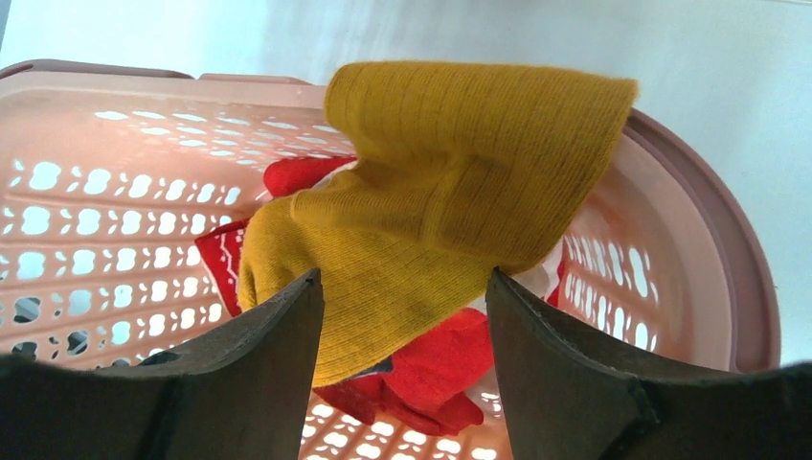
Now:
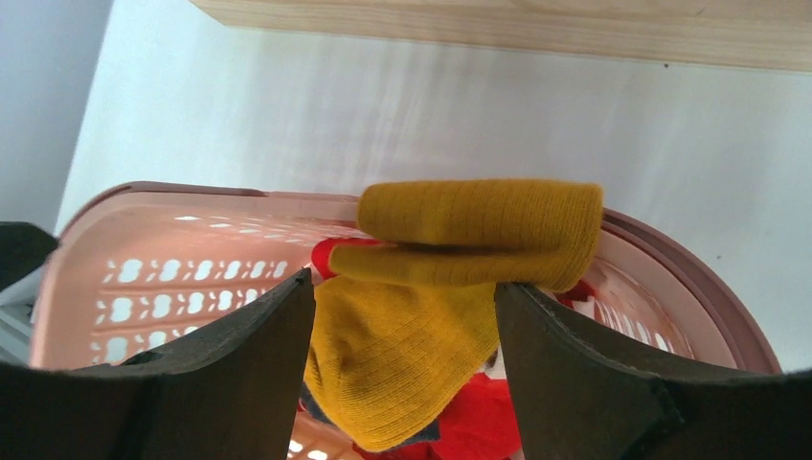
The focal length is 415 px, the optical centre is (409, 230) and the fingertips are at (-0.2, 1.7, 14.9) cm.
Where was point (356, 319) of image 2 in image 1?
[304, 247]
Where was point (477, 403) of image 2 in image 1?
[434, 336]
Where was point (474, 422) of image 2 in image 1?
[430, 355]
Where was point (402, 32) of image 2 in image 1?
out of view
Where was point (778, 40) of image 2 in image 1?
out of view
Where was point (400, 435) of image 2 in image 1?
[341, 374]
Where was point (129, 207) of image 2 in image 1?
[28, 90]
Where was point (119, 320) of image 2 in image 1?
[33, 232]
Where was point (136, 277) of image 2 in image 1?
[53, 185]
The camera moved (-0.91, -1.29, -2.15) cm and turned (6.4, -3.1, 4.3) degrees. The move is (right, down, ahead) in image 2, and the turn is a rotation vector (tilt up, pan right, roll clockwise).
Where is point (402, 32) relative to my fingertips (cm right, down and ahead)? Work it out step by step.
In image 1: out of view, so can't triangulate
Estimated depth ≈ 32.1 cm
Right of the camera = (x - centre x) × depth / focal length = (402 - 409) × 32.1 / 415 = -0.5 cm
Down from the camera = (y - centre y) × depth / focal length = (32 - 230) × 32.1 / 415 = -15.3 cm
Offset = (right, down, depth) - fingertips = (-0.5, -15.3, 32.1) - (-0.2, 1.7, 14.9) = (-0.3, -17.0, 17.2) cm
Between the fingers? no
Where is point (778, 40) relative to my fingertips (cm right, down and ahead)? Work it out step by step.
In image 1: out of view, so can't triangulate
Estimated depth ≈ 22.0 cm
Right of the camera ≈ 19.9 cm
Down from the camera ≈ -10.2 cm
Offset = (right, down, depth) - fingertips = (19.9, -10.2, 22.0) - (-0.2, 1.7, 14.9) = (20.1, -11.9, 7.1) cm
Between the fingers? no
